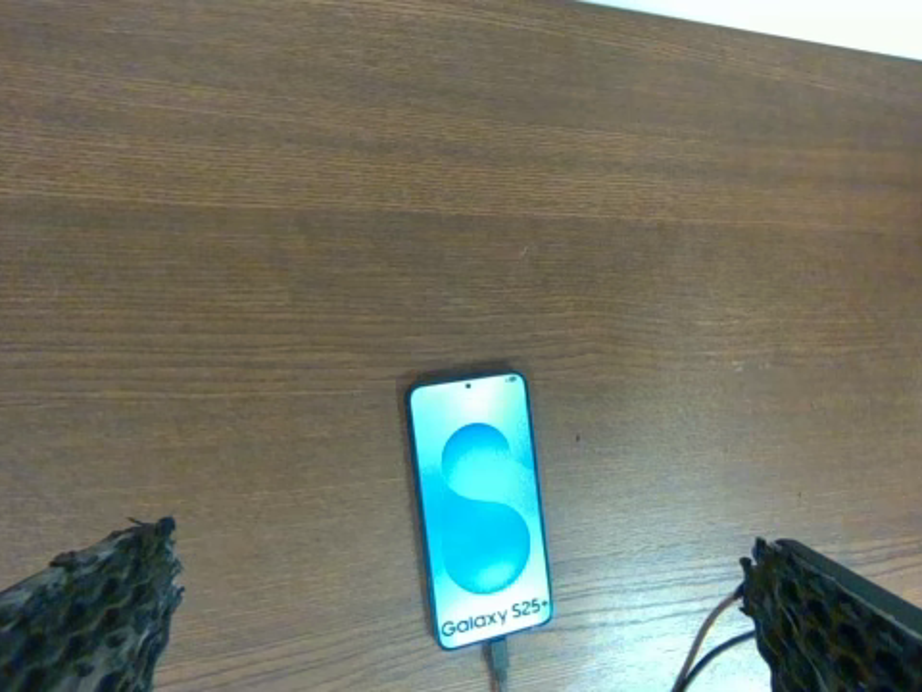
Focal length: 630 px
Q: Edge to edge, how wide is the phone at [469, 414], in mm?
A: About 74 millimetres.
